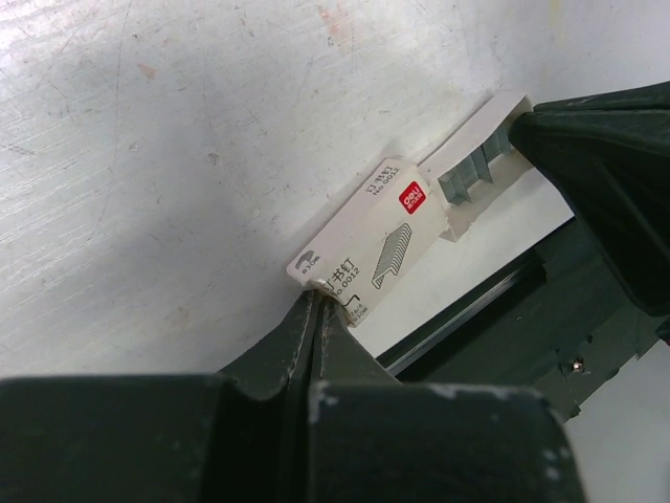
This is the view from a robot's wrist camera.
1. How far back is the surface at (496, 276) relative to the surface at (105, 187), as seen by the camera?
0.093 meters
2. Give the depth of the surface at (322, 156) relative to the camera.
0.134 meters
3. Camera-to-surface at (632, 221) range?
0.126 meters
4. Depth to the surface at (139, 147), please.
0.109 meters
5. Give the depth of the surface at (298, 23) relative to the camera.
0.116 meters
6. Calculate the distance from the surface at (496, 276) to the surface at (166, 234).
0.153 meters
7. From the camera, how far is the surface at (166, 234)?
0.120 meters
